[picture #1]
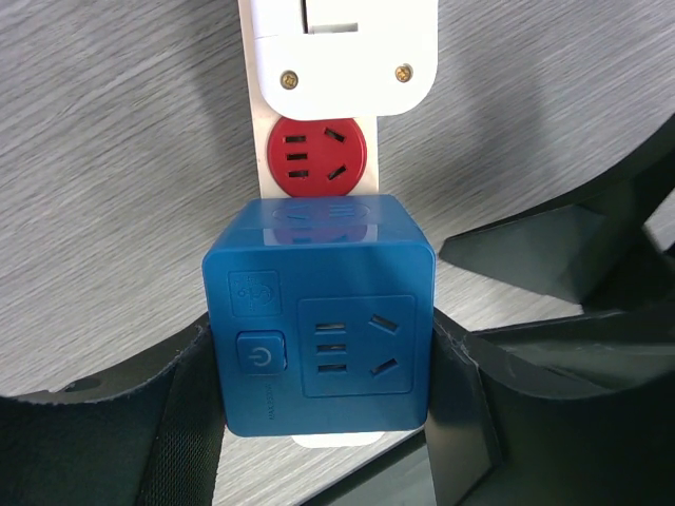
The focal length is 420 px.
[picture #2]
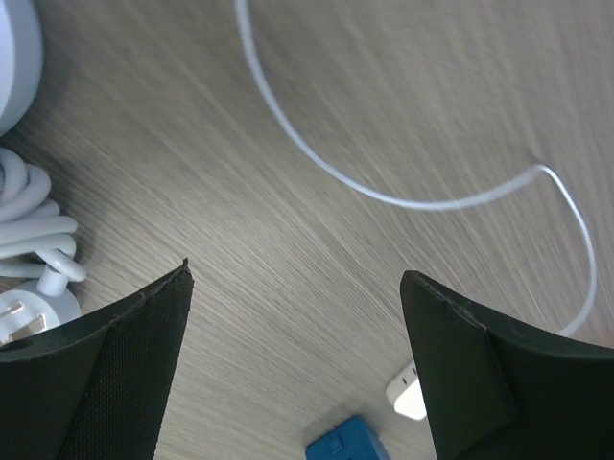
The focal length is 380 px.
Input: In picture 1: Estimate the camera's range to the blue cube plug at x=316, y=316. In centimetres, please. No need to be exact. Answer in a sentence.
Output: The camera depth at the blue cube plug at x=316, y=316 is 11 cm.
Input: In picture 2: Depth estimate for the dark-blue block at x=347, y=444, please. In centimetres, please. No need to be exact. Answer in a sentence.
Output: The dark-blue block at x=347, y=444 appears at a camera distance of 32 cm.
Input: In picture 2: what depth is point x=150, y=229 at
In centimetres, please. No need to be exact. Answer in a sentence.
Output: The camera depth at point x=150, y=229 is 20 cm.
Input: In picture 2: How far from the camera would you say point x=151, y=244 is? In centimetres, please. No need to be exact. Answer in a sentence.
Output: The distance from the camera to point x=151, y=244 is 20 cm.
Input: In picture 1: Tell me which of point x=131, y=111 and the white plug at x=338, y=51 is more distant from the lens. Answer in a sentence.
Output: Between point x=131, y=111 and the white plug at x=338, y=51, the more distant from the lens is point x=131, y=111.
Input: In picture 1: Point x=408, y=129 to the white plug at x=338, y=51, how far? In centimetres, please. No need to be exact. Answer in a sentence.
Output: The direct distance between point x=408, y=129 and the white plug at x=338, y=51 works out to 9 cm.
